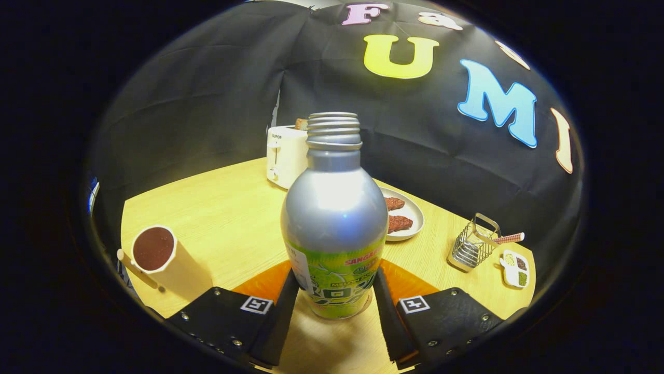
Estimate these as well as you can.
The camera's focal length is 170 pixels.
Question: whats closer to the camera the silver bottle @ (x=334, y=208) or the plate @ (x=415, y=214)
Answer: the silver bottle

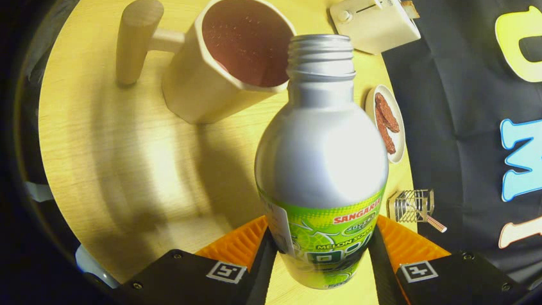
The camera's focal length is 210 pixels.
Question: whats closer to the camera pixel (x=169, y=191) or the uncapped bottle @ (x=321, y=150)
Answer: the uncapped bottle @ (x=321, y=150)

